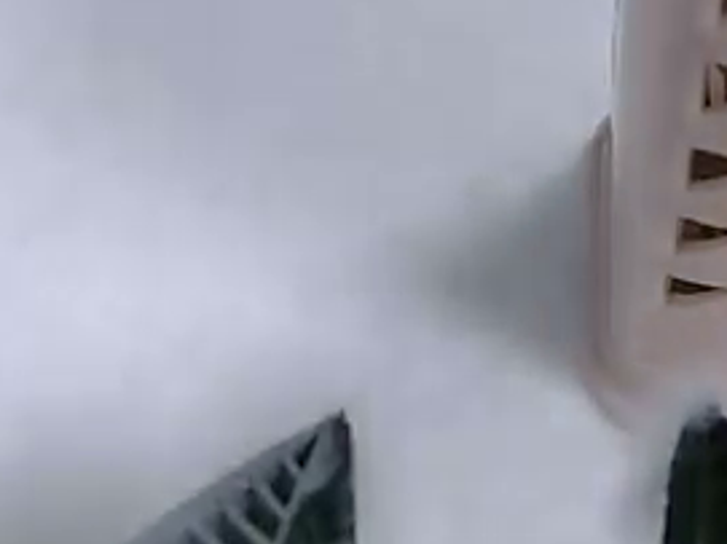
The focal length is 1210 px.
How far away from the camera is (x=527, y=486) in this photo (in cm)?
20.1

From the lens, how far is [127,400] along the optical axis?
219mm

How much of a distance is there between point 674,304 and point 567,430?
4.9 centimetres

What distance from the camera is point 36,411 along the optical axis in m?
0.221

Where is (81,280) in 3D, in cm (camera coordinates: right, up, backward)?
(-5.3, -0.1, -23.3)

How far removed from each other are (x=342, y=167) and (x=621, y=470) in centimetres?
8.0

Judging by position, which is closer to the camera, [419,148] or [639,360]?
[639,360]

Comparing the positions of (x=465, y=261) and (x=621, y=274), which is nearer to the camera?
(x=621, y=274)

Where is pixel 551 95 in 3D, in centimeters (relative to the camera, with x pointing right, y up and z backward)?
(3.7, 3.5, -23.8)

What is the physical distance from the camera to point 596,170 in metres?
0.228

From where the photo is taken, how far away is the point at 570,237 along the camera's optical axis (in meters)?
0.222

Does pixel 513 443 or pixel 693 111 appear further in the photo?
pixel 513 443

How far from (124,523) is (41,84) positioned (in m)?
0.100

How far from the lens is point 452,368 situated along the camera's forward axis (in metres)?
0.213

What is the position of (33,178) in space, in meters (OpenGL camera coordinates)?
(-0.066, 0.019, -0.246)

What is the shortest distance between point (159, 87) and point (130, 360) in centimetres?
6.2

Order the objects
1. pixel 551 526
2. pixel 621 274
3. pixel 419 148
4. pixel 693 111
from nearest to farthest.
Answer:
pixel 693 111 < pixel 621 274 < pixel 551 526 < pixel 419 148

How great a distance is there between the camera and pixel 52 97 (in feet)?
0.839

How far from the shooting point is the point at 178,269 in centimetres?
23.1

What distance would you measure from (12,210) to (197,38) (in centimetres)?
5.3

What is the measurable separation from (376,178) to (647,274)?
0.087m

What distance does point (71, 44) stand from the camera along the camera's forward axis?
26.2 centimetres

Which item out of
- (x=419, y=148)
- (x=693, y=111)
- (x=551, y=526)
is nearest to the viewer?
(x=693, y=111)
